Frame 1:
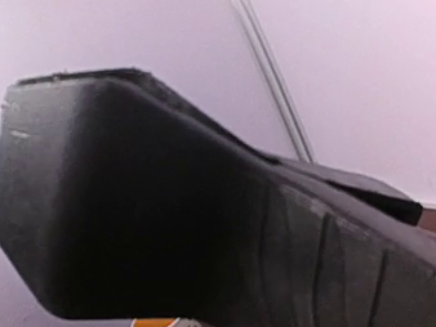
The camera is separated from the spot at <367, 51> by 732 mm.
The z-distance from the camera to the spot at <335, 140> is 908 mm.
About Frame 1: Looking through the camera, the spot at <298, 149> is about 998 mm away.
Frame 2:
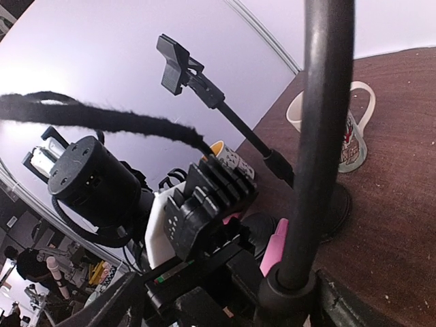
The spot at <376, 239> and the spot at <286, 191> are 223 mm apart.
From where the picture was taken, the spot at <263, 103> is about 852 mm away.
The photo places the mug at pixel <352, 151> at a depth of 325 mm.
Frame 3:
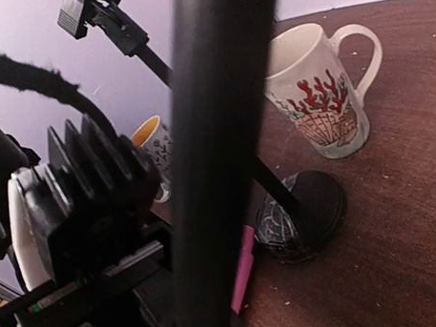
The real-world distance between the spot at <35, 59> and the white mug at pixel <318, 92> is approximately 617 mm.
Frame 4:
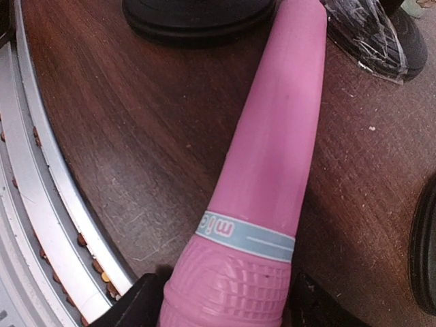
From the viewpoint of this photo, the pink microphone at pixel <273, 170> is 81 mm away.
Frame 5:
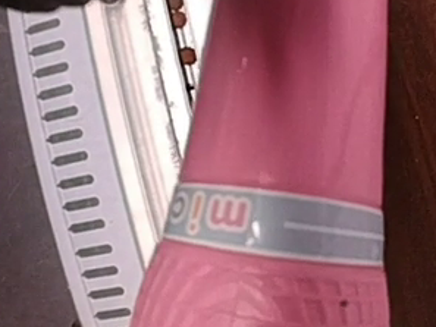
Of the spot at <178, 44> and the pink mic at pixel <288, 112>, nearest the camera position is the pink mic at pixel <288, 112>.
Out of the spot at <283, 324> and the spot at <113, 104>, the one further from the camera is the spot at <113, 104>.
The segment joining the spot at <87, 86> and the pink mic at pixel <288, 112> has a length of 177 mm.
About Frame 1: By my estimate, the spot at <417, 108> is 695 mm from the camera.
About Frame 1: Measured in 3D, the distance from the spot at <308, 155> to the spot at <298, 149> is 27 mm.
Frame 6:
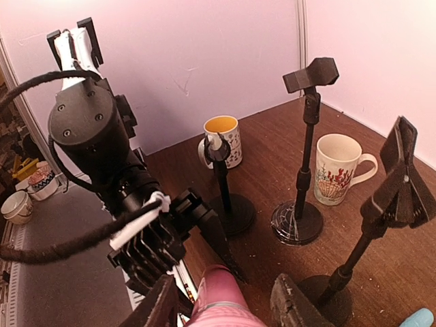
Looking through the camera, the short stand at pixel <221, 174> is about 409 mm away.
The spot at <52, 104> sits 553 mm from the camera.
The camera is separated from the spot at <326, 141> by 450 mm.
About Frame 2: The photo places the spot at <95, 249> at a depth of 703 mm.
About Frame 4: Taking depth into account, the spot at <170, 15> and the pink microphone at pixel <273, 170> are 111 mm apart.
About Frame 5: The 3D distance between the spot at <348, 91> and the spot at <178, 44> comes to 169 mm.
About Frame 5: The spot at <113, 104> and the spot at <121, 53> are 25 mm apart.
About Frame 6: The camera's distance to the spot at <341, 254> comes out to 378 mm.
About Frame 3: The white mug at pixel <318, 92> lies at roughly 299 mm from the camera.
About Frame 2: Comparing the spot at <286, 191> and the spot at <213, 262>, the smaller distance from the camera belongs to the spot at <213, 262>.
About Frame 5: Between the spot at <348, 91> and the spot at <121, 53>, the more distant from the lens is the spot at <121, 53>.
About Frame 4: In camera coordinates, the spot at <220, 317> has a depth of 62 mm.
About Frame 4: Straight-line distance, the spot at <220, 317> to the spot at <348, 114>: 124 mm.
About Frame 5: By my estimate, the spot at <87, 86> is 230 mm from the camera.
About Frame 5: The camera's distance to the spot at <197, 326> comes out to 66 mm.
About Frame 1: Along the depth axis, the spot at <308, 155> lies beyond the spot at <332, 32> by 222 mm.
